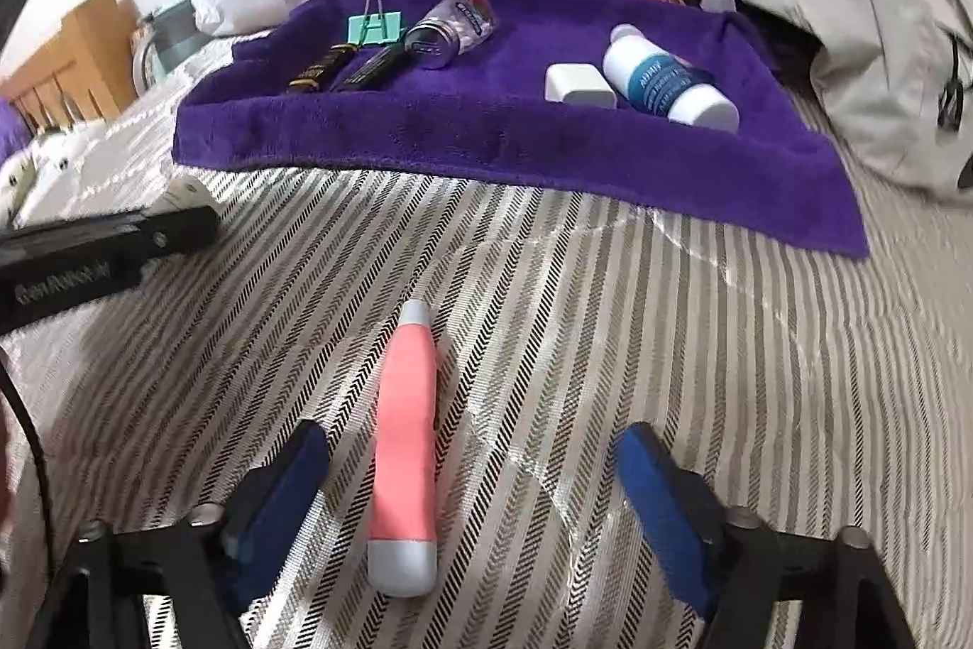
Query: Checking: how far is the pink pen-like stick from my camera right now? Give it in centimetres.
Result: The pink pen-like stick sits about 10.8 cm away.
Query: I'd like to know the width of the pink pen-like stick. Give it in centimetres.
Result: Looks like 1.6 cm.
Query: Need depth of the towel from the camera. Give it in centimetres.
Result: Close to 16.3 cm.
